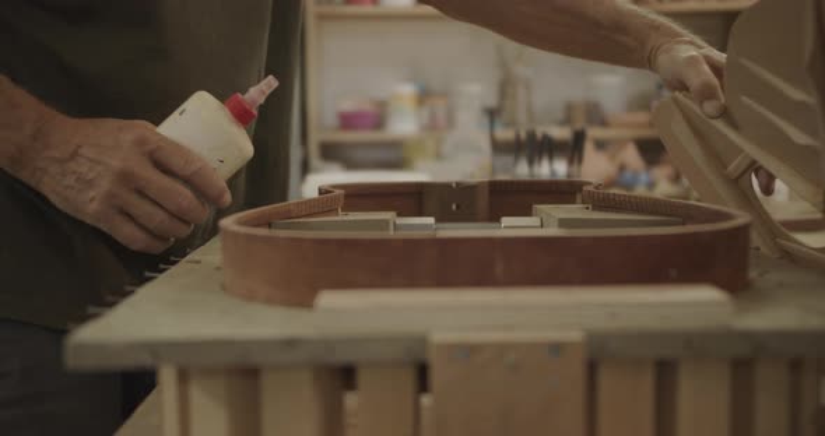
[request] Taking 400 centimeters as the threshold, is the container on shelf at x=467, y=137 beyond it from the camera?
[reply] No
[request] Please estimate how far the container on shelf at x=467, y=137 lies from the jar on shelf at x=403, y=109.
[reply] 40.3 centimeters
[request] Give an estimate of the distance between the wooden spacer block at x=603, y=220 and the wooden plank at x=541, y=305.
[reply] 22.7 centimeters
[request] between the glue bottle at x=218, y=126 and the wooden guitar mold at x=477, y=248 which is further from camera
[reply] The glue bottle
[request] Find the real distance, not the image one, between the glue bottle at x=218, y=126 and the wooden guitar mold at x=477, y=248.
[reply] 29.4 centimeters
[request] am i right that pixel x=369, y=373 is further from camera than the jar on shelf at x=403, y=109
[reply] No
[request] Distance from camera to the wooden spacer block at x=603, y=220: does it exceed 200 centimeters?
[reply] No
